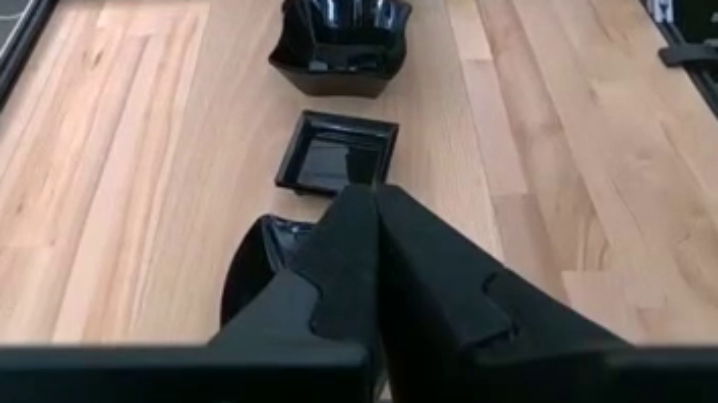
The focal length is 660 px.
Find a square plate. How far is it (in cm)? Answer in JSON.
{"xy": [340, 147], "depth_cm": 39.7}
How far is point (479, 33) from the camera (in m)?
0.747
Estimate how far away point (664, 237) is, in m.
0.533
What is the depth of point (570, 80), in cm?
68.2
